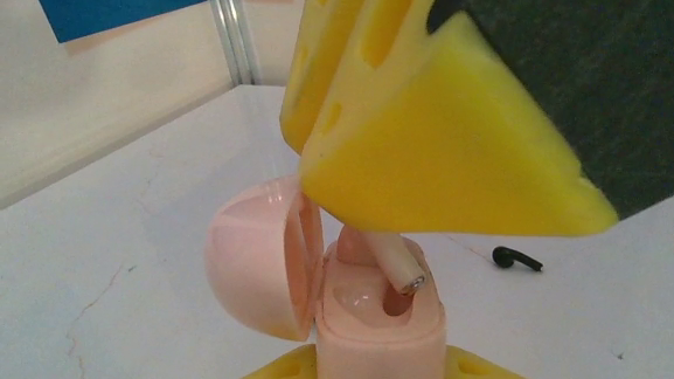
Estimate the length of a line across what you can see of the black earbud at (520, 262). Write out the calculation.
Actual size ≈ 3.2 cm
Edges: (492, 254), (541, 268)
Size in pixels = sqrt((541 - 492)^2 + (268 - 254)^2) = 51 px
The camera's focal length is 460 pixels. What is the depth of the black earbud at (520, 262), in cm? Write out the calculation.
Depth = focal length * actual size / size in pixels = 460 * 3.2 / 51 = 28.9 cm
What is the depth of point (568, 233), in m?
0.055
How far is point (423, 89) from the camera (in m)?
0.042
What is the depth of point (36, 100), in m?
0.514
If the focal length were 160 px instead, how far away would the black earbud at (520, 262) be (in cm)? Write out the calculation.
Depth = focal length * actual size / size in pixels = 160 * 3.2 / 51 = 10.0 cm
